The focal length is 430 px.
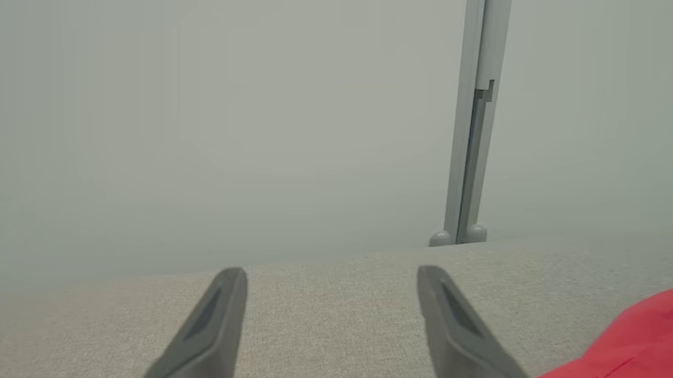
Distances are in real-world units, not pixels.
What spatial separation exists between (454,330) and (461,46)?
26.65 inches

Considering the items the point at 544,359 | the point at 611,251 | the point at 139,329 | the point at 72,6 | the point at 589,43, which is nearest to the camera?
the point at 544,359

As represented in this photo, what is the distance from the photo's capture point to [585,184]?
819 millimetres

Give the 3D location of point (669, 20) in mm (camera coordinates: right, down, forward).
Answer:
(554, -281, 726)

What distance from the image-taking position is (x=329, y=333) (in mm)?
329

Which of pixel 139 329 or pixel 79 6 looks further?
pixel 79 6

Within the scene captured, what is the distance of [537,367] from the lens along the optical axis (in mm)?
283

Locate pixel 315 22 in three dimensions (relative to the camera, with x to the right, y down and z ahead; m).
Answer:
(-0.029, -0.235, 0.641)

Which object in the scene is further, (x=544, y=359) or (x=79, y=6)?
(x=79, y=6)

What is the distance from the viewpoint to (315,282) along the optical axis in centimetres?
41.6

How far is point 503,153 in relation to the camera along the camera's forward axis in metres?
0.774

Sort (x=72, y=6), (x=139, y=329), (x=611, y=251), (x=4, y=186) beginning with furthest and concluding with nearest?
1. (x=4, y=186)
2. (x=72, y=6)
3. (x=611, y=251)
4. (x=139, y=329)

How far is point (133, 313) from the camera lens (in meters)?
0.379

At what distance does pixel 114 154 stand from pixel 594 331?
0.655 meters

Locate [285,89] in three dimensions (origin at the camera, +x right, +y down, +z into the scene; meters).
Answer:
(-0.076, -0.147, 0.666)

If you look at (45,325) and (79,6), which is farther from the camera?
(79,6)

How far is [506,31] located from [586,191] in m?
0.355

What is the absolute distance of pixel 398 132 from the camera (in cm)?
71.9

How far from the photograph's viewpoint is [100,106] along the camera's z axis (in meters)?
0.630

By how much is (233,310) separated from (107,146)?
0.653 meters

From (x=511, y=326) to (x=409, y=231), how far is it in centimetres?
46.3

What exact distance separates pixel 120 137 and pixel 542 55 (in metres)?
0.675

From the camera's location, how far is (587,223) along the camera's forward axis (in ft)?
2.769
